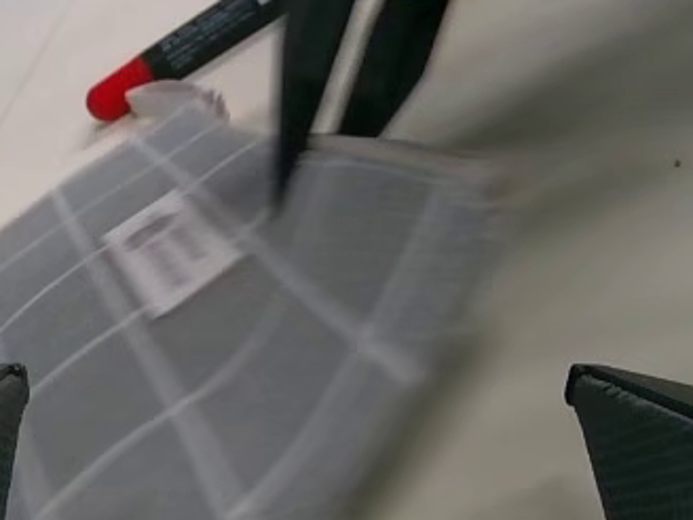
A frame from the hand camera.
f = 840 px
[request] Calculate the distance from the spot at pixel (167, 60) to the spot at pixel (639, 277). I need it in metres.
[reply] 0.256 metres
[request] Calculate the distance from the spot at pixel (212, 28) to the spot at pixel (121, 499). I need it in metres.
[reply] 0.251 metres
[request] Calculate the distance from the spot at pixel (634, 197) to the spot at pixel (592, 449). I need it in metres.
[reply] 0.090 metres
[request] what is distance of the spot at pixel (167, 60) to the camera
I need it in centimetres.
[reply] I'd estimate 36.7 centimetres.
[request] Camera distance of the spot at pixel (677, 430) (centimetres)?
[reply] The spot at pixel (677, 430) sits about 8.6 centimetres away.
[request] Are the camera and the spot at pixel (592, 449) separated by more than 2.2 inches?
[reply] yes
